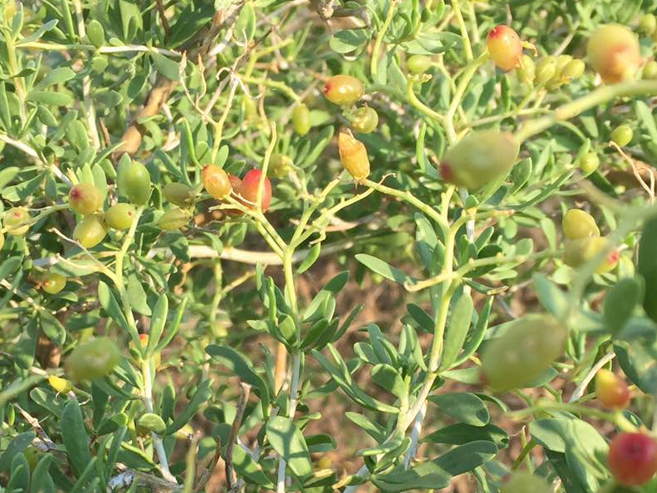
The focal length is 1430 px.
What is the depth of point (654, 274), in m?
0.184
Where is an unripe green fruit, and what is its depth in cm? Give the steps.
Location: (523, 353)
Edges: (485, 382), (560, 322)
Size in pixels = sqrt((560 - 485)**2 + (382 - 322)**2) = 96 px
True size ~ 1.2 cm
Distance = focal length * true size / size in pixels = 1430 * 1.2 / 96 = 17.9 cm
